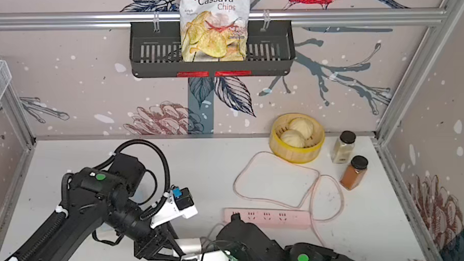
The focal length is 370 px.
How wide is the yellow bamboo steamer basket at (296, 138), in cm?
17.9
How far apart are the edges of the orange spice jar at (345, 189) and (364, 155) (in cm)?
11.3
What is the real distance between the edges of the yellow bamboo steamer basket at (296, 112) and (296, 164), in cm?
18.0
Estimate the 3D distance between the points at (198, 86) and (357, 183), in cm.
55.3
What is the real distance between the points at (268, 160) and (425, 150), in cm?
45.1
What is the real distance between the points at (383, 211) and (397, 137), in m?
0.325
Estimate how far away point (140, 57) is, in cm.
94.6
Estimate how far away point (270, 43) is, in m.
0.962
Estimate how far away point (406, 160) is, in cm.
115.1
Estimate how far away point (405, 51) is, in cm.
107.9
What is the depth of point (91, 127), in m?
1.255
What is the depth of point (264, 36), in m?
0.944
